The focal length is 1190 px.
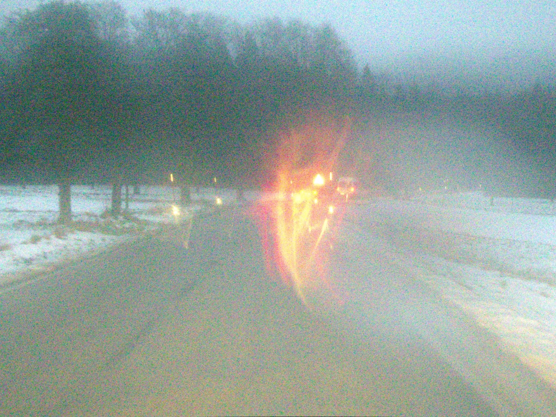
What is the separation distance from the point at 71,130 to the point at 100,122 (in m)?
1.07

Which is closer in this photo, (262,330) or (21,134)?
(262,330)

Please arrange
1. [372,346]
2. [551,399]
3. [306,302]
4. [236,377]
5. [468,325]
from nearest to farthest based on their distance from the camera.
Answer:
[551,399], [236,377], [372,346], [468,325], [306,302]

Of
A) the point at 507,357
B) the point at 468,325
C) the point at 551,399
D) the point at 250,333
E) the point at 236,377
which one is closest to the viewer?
the point at 551,399

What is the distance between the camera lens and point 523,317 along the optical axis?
47.8ft

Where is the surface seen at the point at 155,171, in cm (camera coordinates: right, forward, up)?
(-527, 5149, 161)

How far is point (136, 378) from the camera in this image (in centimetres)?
954

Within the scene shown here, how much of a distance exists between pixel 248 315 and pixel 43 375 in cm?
470

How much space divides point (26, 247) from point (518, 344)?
71.0ft

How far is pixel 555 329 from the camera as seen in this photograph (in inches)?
536

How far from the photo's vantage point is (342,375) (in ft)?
32.8

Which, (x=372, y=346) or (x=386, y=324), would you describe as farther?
(x=386, y=324)

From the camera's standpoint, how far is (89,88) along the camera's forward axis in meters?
42.6

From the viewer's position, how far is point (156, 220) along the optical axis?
52488mm

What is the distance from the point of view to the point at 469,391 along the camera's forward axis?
920 centimetres

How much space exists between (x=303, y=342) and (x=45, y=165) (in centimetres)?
3191

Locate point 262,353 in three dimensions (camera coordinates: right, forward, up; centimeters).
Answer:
(-15, 1124, -136)

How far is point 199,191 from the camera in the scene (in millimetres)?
52577

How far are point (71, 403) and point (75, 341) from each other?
11.3 ft

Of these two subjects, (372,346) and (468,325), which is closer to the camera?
(372,346)

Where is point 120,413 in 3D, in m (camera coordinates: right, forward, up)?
(-1.08, 8.17, -1.40)

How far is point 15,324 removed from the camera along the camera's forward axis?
13626 mm

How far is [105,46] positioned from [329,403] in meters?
35.0
